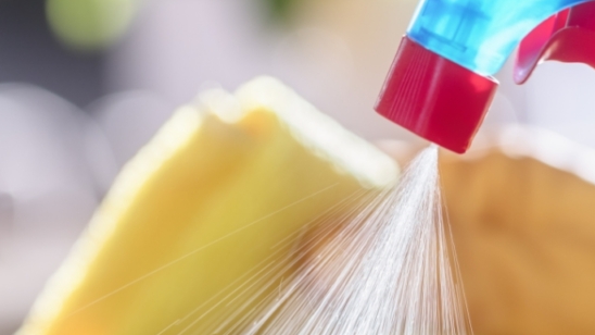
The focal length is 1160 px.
- depth reading for the red trigger handle: 23 centimeters
- depth reading for the folded yellow cloth: 29 centimeters
- depth reading for the spot at (470,26): 22 centimeters
- depth reading for the red spray nozzle: 22 centimeters
- depth reading for the spot at (260,178): 29 centimeters
